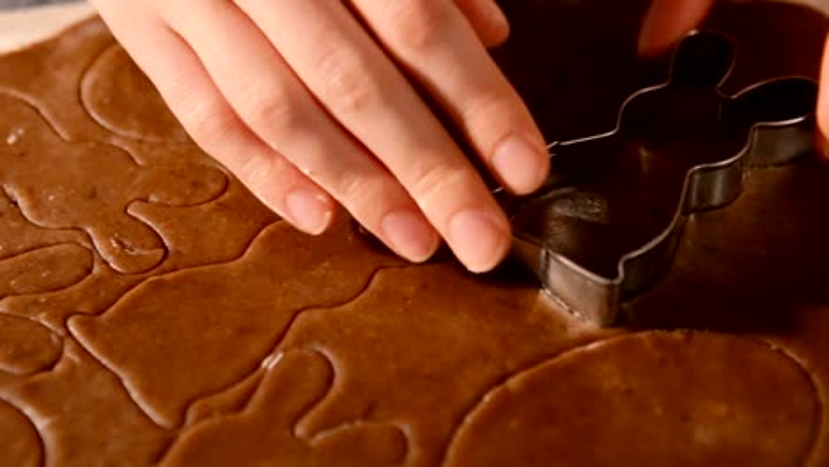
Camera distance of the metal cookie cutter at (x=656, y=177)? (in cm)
33.3
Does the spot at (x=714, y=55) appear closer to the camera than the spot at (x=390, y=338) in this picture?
No.
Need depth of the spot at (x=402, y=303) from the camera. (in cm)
31.1
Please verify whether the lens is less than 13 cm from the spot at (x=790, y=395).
No.
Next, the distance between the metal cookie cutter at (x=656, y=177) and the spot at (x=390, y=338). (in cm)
6.9
